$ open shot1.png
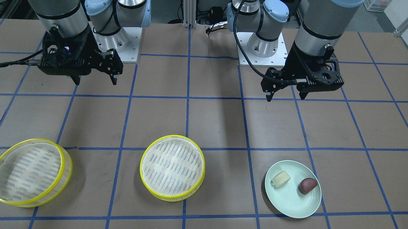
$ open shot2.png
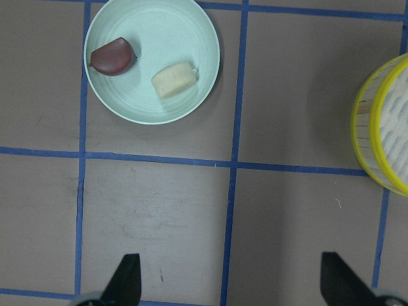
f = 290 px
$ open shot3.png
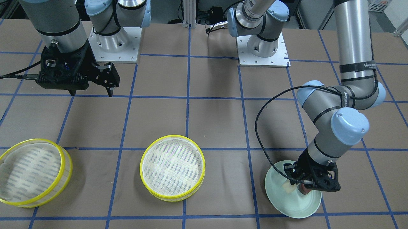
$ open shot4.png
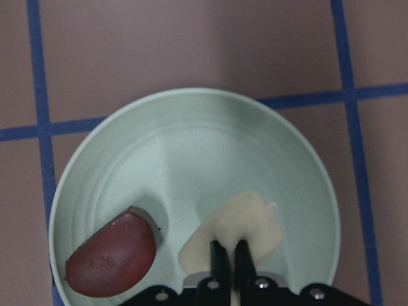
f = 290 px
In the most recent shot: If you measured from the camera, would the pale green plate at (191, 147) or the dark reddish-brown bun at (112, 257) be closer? dark reddish-brown bun
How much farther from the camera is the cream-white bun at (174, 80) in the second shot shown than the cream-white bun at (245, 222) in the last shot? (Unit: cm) 21.8
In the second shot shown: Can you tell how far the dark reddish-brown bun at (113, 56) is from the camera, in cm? 41.7
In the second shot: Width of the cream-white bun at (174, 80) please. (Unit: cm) 3.9
